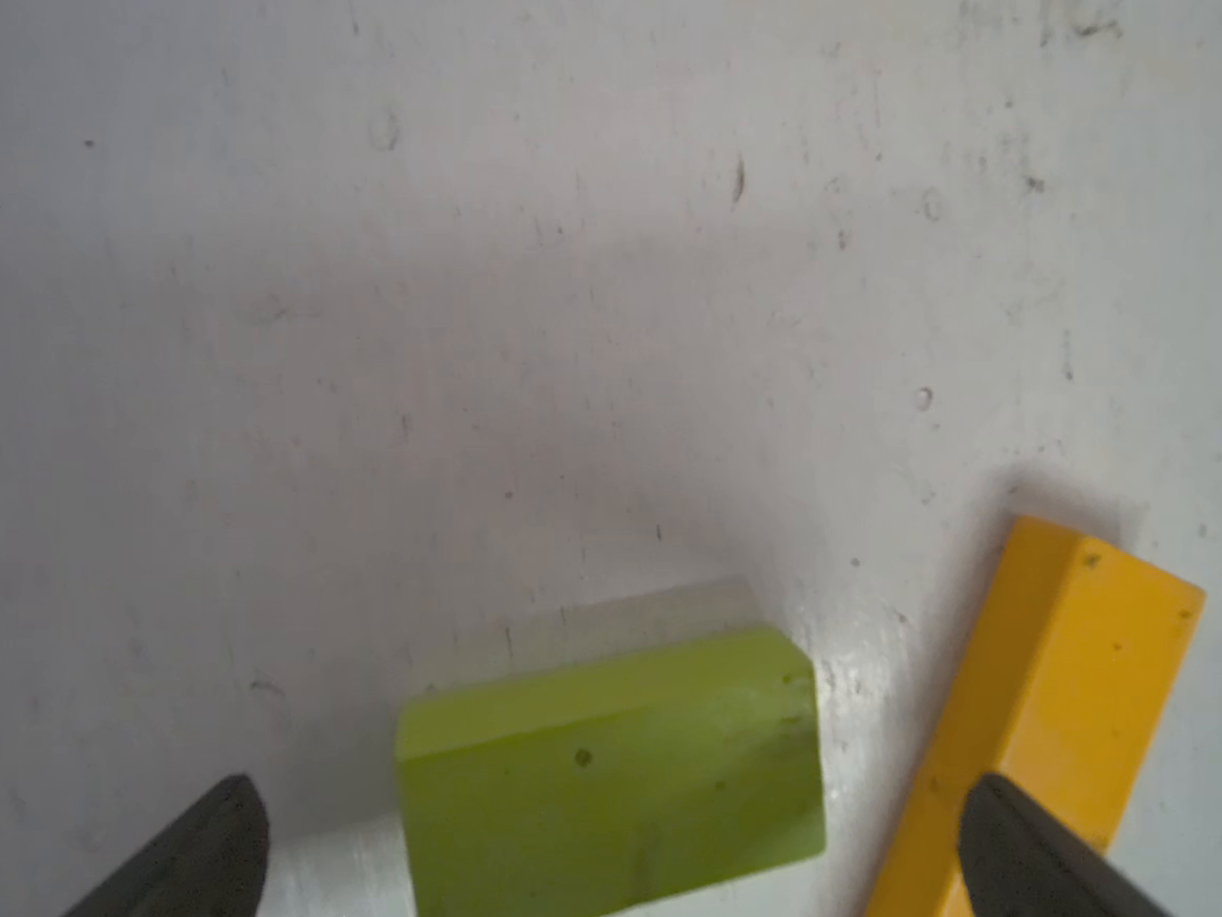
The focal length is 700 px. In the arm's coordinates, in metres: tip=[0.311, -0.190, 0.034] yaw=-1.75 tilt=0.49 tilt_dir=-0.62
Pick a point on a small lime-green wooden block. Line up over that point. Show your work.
Small lime-green wooden block: at (604, 770)
Where the gripper would land: (573, 780)
Error right in the picture ≈ 0.005 m
Error up in the picture ≈ 0.001 m
Picture right, in the arm's axes = (cos(yaw), sin(yaw)) = (cos(-1.75), sin(-1.75)) = (-0.178, -0.984)
Picture up, in the arm's axes = (-sin(yaw), cos(yaw)) = (0.984, -0.178)
Move = error right × picture right + error up × picture up = 0.005 × (-0.178, -0.984) + 0.001 × (0.984, -0.178) = (0.000, -0.005) m
New position = tip + move = (0.311, -0.190) + (0.000, -0.005) = (0.311, -0.195) m
Distance to move = √(0.000² + (-0.005)²) = 0.005 m
Lined up already (within 0.02 m)? 0.005 < 0.02, so yes
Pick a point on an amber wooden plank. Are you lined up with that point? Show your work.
Amber wooden plank: at (1063, 702)
Where the gripper would land: (573, 780)
Error right in the picture ≈ 0.082 m
Error up in the picture ≈ 0.003 m
Picture right, in the arm's axes = (cos(yaw), sin(yaw)) = (cos(-1.75), sin(-1.75)) = (-0.178, -0.984)
Picture up, in the arm's axes = (-sin(yaw), cos(yaw)) = (0.984, -0.178)
Move = error right × picture right + error up × picture up = 0.082 × (-0.178, -0.984) + 0.003 × (0.984, -0.178) = (-0.012, -0.081) m
New position = tip + move = (0.311, -0.190) + (-0.012, -0.081) = (0.299, -0.271) m
Distance to move = √((-0.012)² + (-0.081)²) = 0.082 m
Lined up (within 0.02 m)? 0.082 ≥ 0.02, so no
